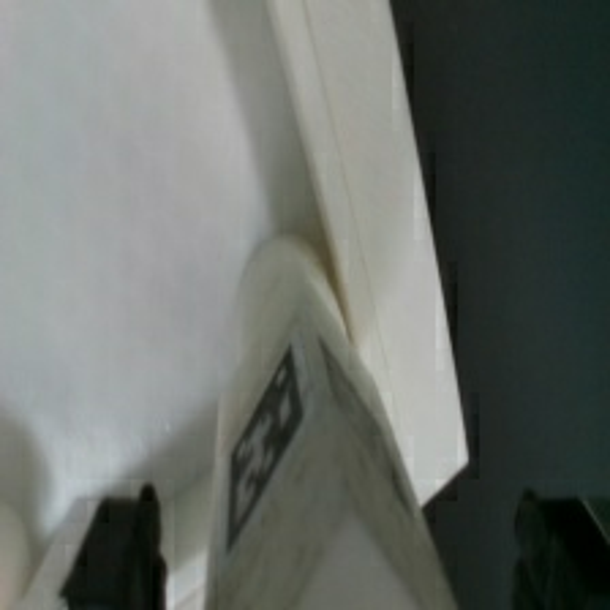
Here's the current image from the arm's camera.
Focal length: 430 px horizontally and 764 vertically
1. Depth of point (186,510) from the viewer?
Point (186,510) sits about 14.7 cm away.
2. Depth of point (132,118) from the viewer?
Point (132,118) sits about 12.7 cm away.
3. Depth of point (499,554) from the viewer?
Point (499,554) sits about 19.0 cm away.
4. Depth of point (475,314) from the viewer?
Point (475,314) sits about 16.4 cm away.
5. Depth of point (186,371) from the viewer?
Point (186,371) sits about 14.5 cm away.
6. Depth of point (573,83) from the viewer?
Point (573,83) sits about 15.2 cm away.
